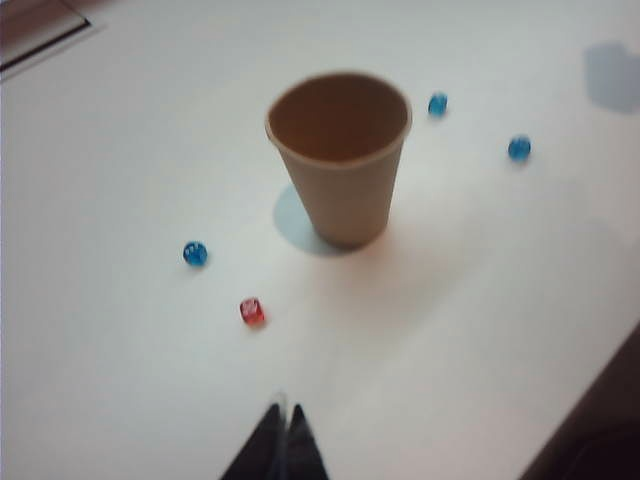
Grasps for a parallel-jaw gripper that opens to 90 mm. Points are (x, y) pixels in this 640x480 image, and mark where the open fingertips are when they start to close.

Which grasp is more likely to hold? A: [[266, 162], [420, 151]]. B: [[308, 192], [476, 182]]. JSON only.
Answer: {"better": "A", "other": "finger_hits_object"}

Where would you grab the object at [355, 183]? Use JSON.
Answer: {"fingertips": [[264, 166], [421, 147]]}

